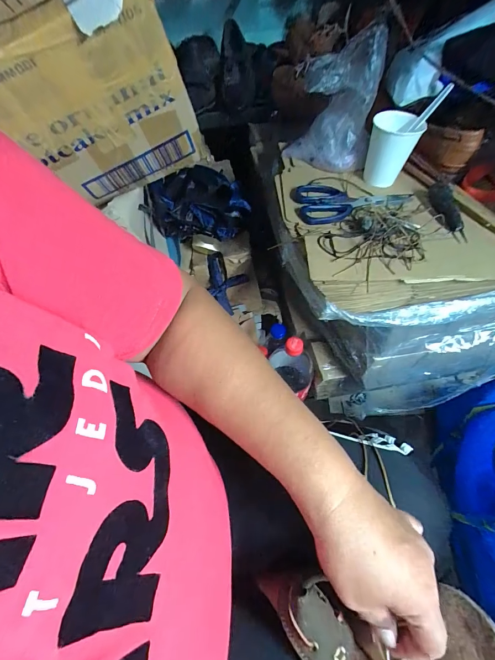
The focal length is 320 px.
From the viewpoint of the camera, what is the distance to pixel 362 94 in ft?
1.500

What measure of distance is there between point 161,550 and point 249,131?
0.836 meters

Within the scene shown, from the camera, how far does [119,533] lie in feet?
0.483

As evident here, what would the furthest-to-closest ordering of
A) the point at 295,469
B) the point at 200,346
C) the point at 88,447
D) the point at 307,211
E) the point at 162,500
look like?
the point at 307,211 > the point at 200,346 > the point at 295,469 > the point at 162,500 > the point at 88,447

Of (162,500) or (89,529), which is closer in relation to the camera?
(89,529)

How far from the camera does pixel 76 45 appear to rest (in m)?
0.299

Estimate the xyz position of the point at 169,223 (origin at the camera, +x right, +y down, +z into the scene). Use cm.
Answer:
(-14.2, -19.5, 58.3)

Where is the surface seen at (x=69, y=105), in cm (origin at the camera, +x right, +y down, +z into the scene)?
(-19.1, -24.0, 34.4)

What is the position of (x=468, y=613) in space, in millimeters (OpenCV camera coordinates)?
(181, 232, 262)

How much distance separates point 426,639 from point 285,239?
0.442 meters

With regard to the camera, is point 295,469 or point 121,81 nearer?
point 295,469

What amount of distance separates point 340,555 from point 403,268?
33.9 centimetres

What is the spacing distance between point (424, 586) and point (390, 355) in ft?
1.155

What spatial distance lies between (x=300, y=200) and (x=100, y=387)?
428 mm

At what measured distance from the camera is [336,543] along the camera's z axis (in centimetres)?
20.8

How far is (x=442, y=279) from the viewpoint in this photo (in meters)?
0.413

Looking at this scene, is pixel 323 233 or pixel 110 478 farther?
pixel 323 233

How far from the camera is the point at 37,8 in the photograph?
0.938ft

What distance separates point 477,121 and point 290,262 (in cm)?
38.4

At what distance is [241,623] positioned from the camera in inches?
10.63

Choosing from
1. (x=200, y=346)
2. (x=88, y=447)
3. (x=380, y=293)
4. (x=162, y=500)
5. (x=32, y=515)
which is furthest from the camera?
(x=380, y=293)

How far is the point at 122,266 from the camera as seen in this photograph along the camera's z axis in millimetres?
222

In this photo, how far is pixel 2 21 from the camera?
29.1 centimetres
